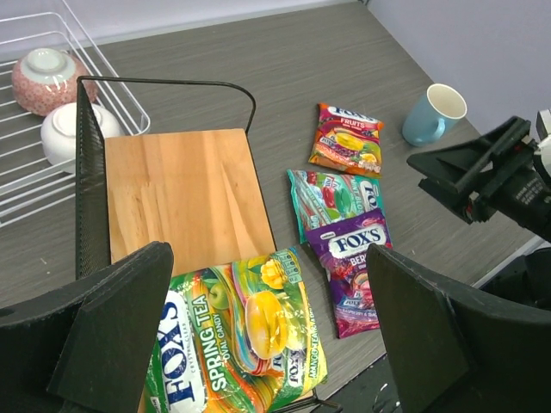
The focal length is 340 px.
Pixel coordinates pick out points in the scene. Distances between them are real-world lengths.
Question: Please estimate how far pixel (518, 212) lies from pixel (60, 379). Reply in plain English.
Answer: The actual distance between pixel (518, 212) and pixel (60, 379) is close to 42.1 centimetres.

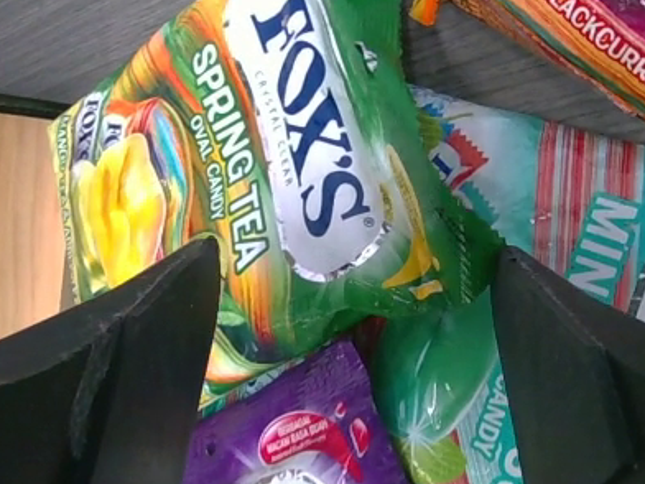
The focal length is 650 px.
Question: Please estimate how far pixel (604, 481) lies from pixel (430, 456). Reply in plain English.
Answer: The actual distance between pixel (604, 481) and pixel (430, 456) is close to 8.3 centimetres.

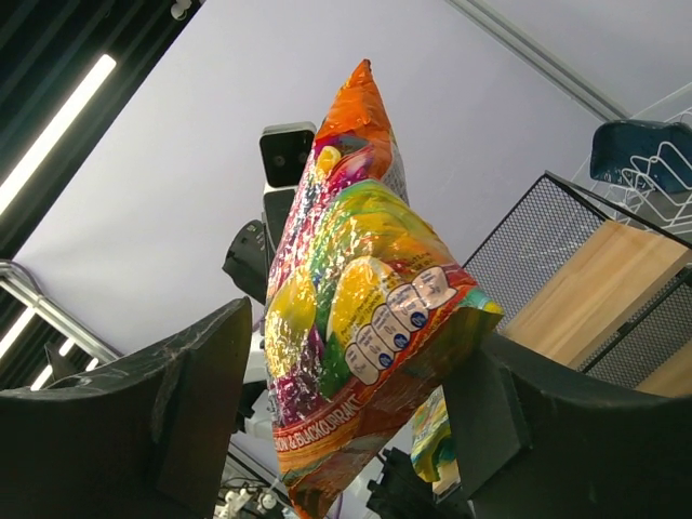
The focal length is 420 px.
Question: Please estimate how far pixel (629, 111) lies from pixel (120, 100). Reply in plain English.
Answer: The actual distance between pixel (629, 111) and pixel (120, 100) is close to 288.4 centimetres.

